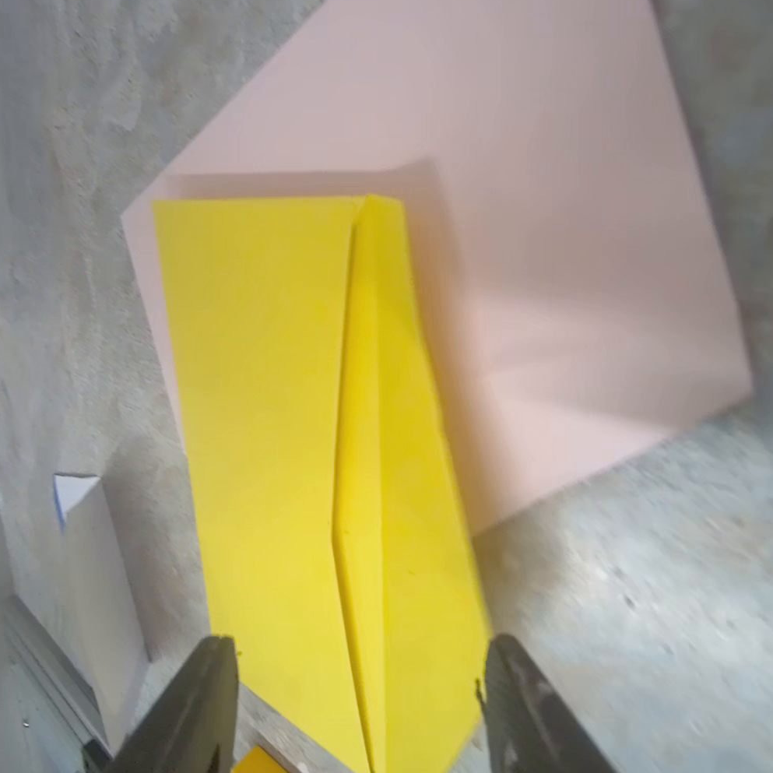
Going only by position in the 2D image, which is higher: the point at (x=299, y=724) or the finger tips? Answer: the finger tips
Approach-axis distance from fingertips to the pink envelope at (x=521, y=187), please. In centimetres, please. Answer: 7.1 cm
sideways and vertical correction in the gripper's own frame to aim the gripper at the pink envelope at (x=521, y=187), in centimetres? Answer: 4.0 cm right, 6.5 cm up
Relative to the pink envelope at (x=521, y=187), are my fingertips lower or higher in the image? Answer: lower
